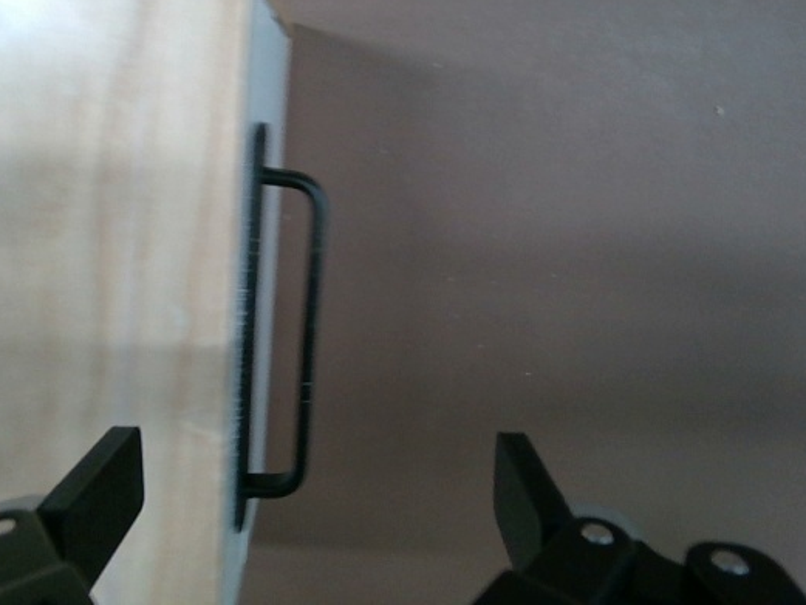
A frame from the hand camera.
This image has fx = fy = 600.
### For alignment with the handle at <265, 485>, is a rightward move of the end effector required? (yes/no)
No.

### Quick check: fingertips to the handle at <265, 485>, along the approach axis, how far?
0.138 metres.

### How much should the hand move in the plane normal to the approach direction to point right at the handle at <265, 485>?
Left 0.038 metres and down 0.077 metres.

